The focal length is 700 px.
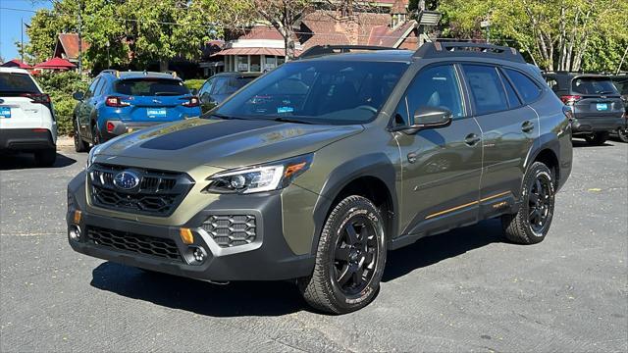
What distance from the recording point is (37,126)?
1093 cm

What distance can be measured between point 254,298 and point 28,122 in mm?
7282

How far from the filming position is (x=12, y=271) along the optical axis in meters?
5.60

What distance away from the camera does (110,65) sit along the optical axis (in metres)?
44.0

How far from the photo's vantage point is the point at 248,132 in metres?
4.74

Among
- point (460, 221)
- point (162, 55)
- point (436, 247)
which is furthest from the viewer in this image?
point (162, 55)

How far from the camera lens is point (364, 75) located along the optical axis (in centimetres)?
553

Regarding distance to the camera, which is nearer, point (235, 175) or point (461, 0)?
point (235, 175)

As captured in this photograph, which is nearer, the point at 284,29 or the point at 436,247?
the point at 436,247

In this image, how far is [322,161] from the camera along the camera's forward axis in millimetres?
4418

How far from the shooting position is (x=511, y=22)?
28.5 m

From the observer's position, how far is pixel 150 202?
4281 millimetres

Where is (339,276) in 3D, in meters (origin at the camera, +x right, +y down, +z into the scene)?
(0.17, 0.66, 4.64)

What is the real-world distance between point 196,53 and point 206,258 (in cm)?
4285

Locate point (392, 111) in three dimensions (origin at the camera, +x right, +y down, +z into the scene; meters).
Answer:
(0.57, -0.48, 5.13)

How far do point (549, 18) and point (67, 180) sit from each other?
75.5 feet

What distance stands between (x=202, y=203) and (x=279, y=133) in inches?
33.2

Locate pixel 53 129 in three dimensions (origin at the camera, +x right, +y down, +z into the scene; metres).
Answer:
(-4.17, -0.75, 11.17)

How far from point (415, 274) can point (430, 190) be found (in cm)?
87

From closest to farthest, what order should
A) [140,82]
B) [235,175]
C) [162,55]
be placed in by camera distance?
[235,175] → [140,82] → [162,55]

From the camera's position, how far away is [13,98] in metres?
10.7

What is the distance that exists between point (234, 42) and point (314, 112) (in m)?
42.1

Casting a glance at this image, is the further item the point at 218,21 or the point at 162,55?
the point at 162,55
